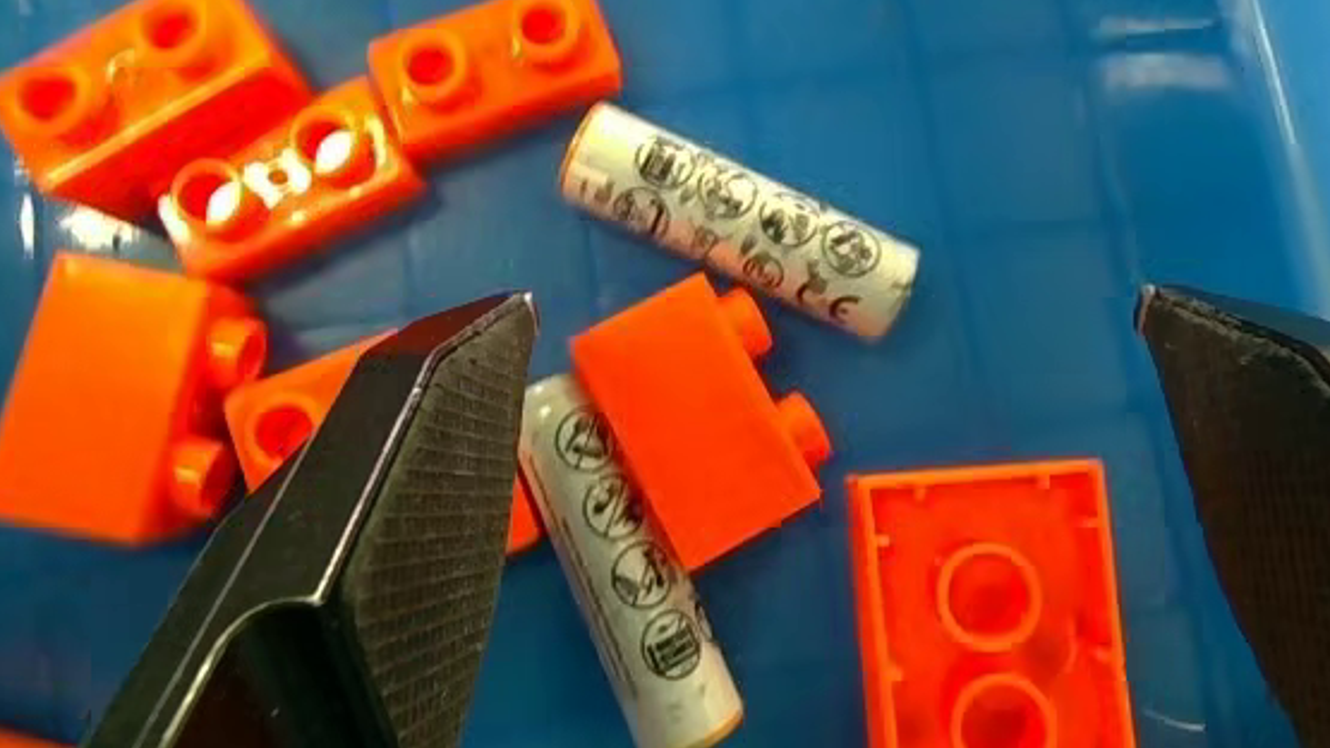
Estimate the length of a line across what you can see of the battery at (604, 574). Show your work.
Real size ≈ 1.3 cm
Opposite edges: (570, 589), (668, 548)
Size in the image = √((668 - 570)² + (589 - 548)²) = 106 px
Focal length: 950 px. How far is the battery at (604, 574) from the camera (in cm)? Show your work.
Depth = focal length × real size / size in the image = 950 × 1.3 / 106 = 11.7 cm
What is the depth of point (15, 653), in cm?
11.4
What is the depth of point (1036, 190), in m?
0.14
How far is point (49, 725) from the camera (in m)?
0.11
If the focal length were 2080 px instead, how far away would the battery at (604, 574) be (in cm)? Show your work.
Depth = focal length × real size / size in the image = 2080 × 1.3 / 106 = 25.5 cm
